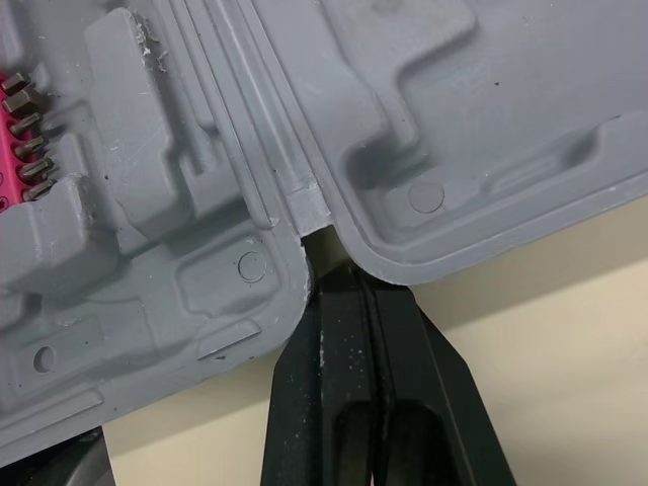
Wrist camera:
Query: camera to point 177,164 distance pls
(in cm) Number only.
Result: 9.7
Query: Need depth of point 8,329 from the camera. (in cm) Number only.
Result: 10.9
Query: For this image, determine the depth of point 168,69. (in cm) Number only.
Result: 10.4
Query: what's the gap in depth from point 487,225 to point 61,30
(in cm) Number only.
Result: 4.3
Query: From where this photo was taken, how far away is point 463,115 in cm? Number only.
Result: 9.3
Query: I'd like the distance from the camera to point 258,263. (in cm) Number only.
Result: 9.8
